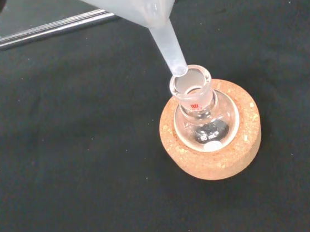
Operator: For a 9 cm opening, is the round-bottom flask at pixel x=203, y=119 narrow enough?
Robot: yep
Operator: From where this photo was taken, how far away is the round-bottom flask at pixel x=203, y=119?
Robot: 24.0 cm
